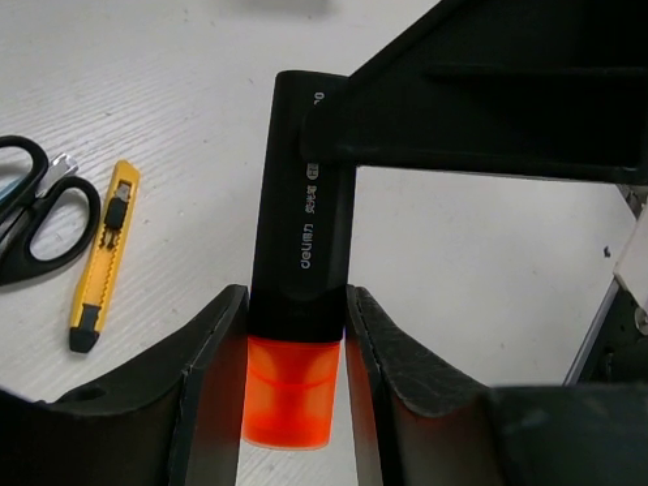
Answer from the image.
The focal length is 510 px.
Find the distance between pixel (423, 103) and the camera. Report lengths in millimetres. 124 millimetres.
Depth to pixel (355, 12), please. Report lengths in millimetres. 416 millimetres.
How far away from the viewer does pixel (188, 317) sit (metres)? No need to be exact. 0.27 metres.
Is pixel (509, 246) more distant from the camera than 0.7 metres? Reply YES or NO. NO.
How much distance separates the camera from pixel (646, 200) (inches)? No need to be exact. 25 inches.
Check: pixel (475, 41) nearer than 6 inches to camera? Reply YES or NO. YES.
